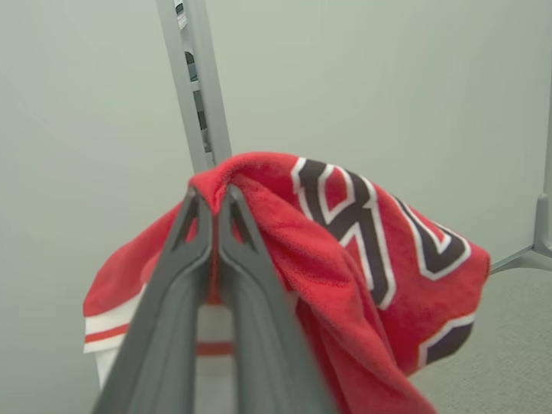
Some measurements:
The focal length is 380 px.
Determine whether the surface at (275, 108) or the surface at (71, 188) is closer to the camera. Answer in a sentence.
The surface at (71, 188) sits closer.
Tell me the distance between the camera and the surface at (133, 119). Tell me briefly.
23.4 in.
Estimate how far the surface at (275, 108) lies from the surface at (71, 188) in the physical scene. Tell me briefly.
Straight line: 16.2 in.
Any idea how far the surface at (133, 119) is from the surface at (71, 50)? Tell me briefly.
5.7 in or so.
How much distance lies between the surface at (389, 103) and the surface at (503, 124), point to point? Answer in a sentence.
My estimate is 16.8 in.
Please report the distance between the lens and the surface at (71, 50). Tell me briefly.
20.1 in from the camera.
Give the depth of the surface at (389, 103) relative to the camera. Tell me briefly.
About 35.0 in from the camera.
